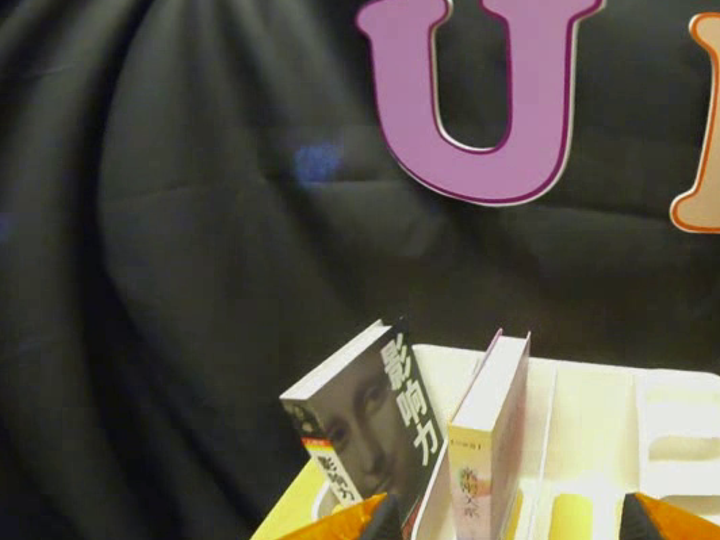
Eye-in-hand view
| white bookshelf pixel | (680, 417) |
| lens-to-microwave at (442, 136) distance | no microwave in view |
